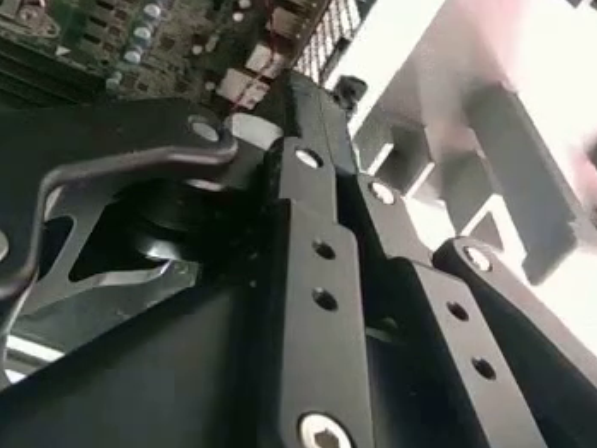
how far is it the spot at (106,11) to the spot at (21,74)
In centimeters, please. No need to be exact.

About 7 cm.

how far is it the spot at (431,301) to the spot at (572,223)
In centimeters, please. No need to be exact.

About 21 cm.

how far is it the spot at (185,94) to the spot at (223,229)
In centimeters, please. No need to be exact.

About 27 cm.

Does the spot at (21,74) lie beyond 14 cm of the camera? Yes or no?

Yes.

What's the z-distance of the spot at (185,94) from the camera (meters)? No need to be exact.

About 0.37 m.

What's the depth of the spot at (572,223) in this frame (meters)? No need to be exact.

About 0.28 m.

